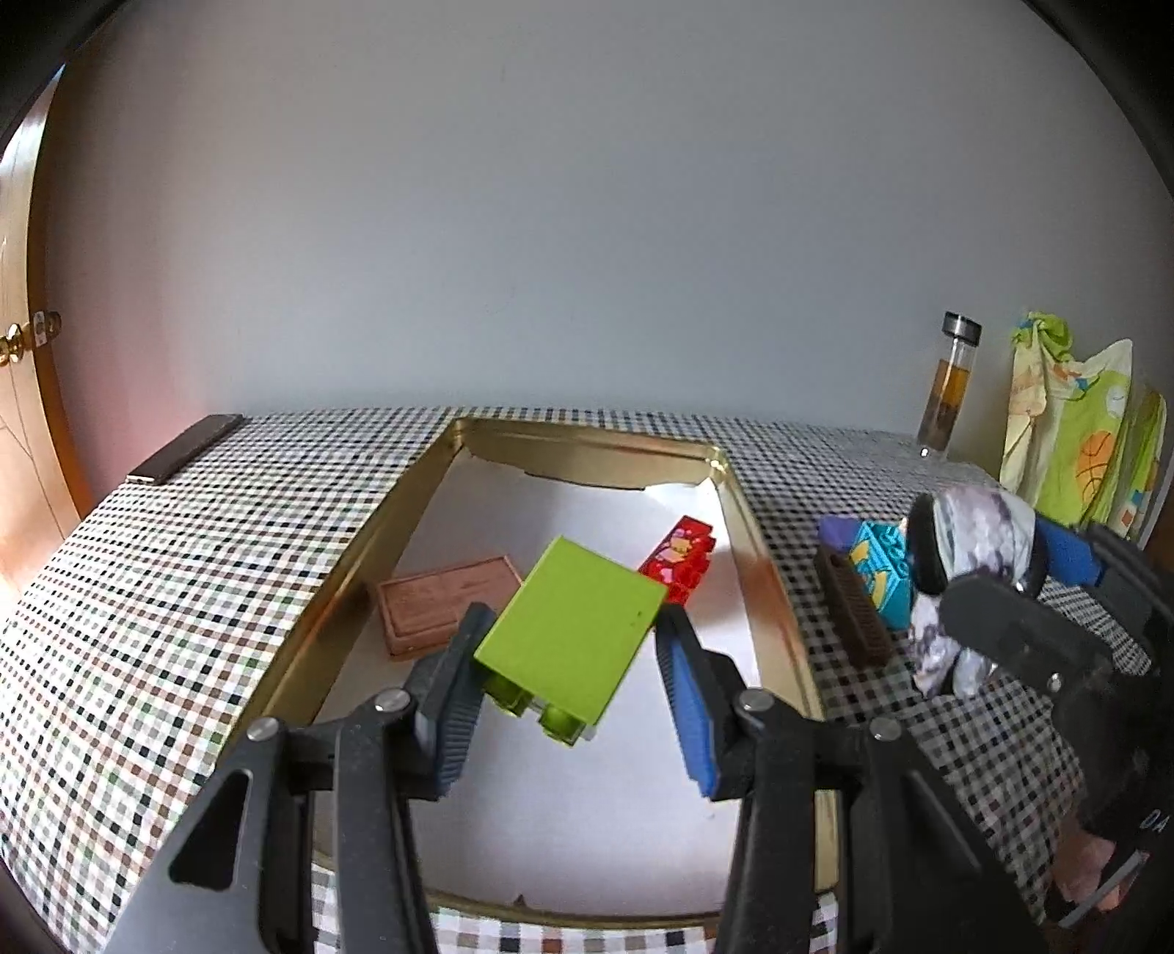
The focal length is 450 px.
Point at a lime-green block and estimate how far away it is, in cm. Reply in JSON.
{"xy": [569, 634], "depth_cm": 9.4}
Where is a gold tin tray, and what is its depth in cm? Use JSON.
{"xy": [295, 684], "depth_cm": 12.7}
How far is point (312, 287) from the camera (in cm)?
37.6
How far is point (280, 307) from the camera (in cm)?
38.0
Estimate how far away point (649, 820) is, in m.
0.124
